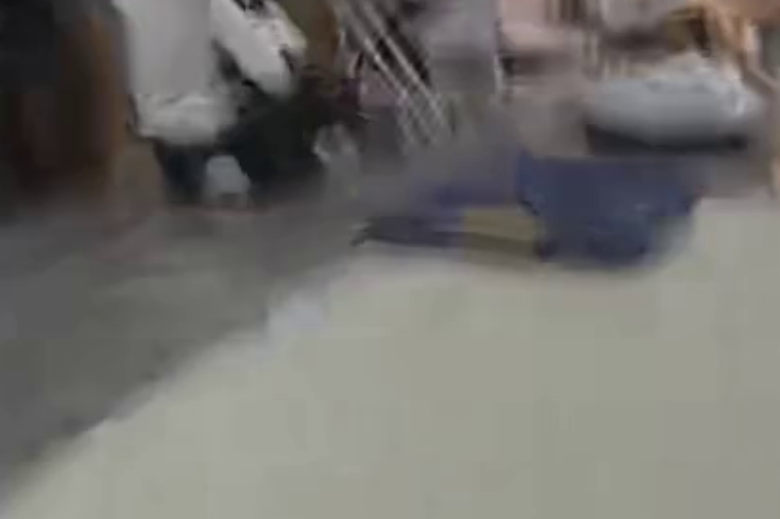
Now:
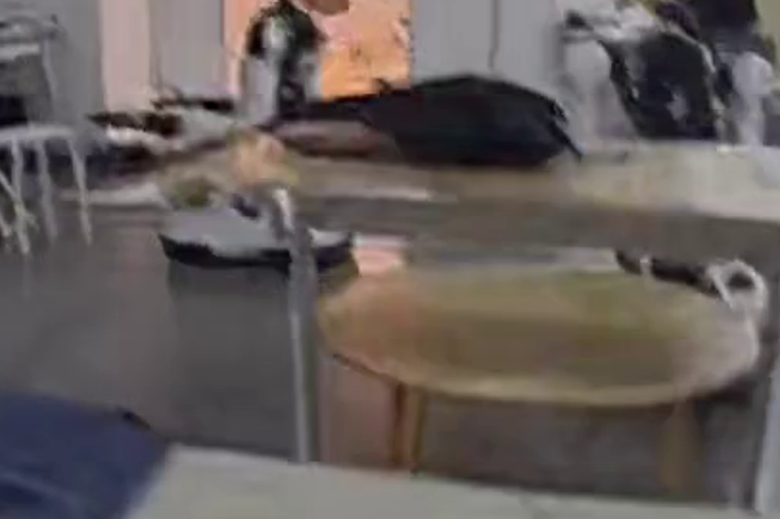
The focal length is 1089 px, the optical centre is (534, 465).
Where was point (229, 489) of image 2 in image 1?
[767, 224]
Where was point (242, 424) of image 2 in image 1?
hidden
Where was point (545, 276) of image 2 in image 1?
out of view
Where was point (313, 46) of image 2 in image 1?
out of view
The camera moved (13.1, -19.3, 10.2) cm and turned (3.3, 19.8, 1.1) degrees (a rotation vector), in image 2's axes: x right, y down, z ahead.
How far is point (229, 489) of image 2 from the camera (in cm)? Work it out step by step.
Same point in image 1: (767, 224)
Lens distortion: too large to triangulate
Depth ≈ 94.1 cm
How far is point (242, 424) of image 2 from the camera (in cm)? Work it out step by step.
Same point in image 1: hidden, so can't triangulate
Depth ≈ 252.9 cm
